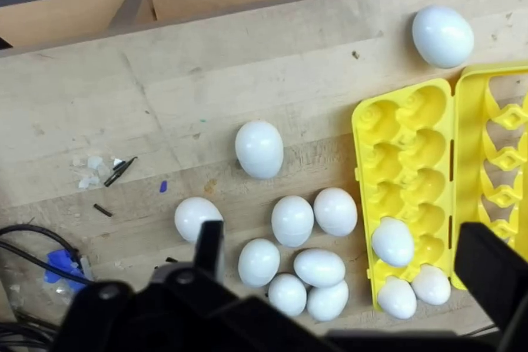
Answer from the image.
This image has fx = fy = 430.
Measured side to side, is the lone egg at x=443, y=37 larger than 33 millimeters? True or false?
True
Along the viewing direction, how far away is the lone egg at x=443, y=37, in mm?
385 millimeters
